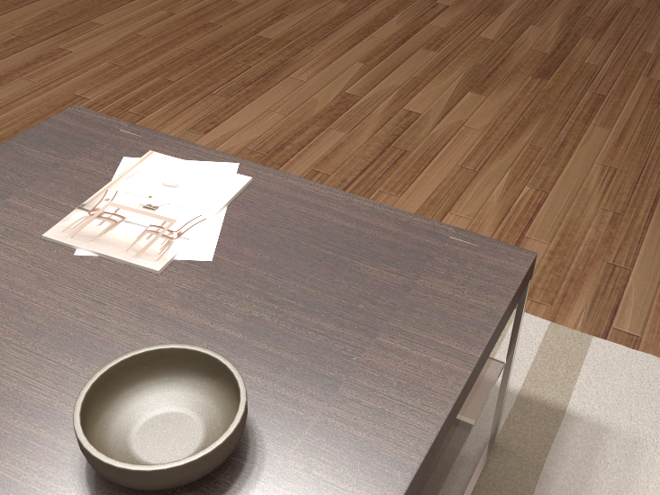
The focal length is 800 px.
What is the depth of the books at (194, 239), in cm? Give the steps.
Edge pixels: (75, 249), (213, 257)
Physical size ~ 26.6 cm
Size in pixels = sqrt((213 - 75)**2 + (257 - 249)**2) = 138 px
Depth = focal length * physical size / size in pixels = 800 * 26.6 / 138 = 154.2 cm
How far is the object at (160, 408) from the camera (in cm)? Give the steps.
Edge pixels: (73, 416), (247, 416)
Physical size ~ 23.3 cm
Size in pixels = 247 - 73 = 174 px
Depth = focal length * physical size / size in pixels = 800 * 23.3 / 174 = 107.1 cm
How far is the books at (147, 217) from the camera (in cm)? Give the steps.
Edge pixels: (45, 233), (213, 256)
Physical size ~ 32.5 cm
Size in pixels = sqrt((213 - 45)**2 + (256 - 233)**2) = 170 px
Depth = focal length * physical size / size in pixels = 800 * 32.5 / 170 = 152.9 cm
